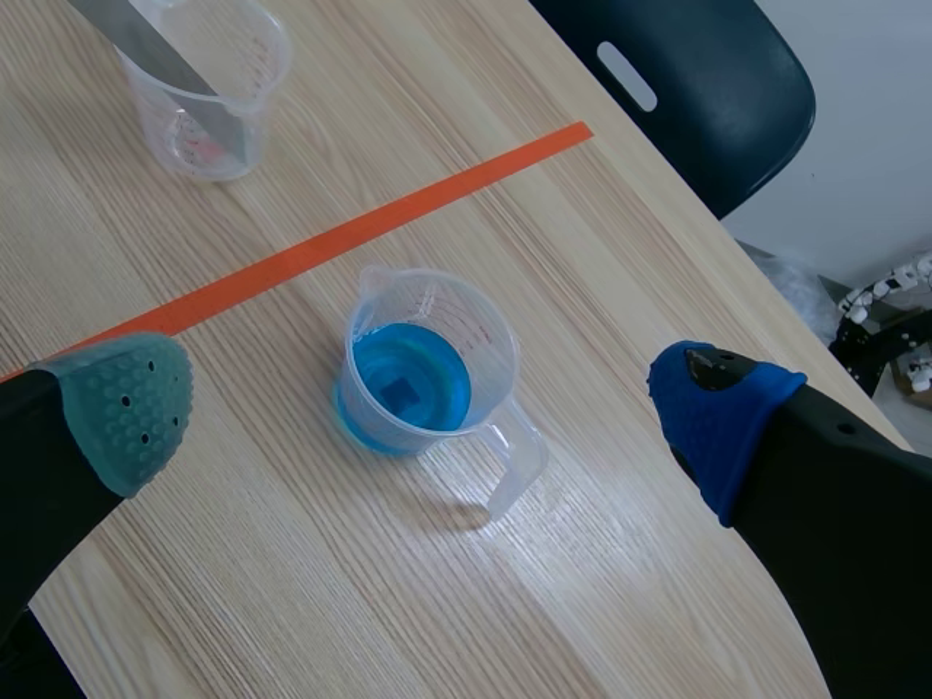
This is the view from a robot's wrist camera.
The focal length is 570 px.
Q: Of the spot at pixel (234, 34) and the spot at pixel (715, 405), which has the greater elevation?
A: spot at pixel (715, 405)
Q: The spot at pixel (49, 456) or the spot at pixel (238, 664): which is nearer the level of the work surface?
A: spot at pixel (238, 664)
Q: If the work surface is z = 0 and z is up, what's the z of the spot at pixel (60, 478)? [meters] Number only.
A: 0.243
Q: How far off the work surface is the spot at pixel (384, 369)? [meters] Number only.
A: 0.016
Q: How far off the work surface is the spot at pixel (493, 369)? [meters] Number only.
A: 0.064
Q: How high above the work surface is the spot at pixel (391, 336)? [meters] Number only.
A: 0.032
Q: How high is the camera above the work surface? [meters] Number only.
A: 0.343
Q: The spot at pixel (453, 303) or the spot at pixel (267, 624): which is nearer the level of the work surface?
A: spot at pixel (267, 624)
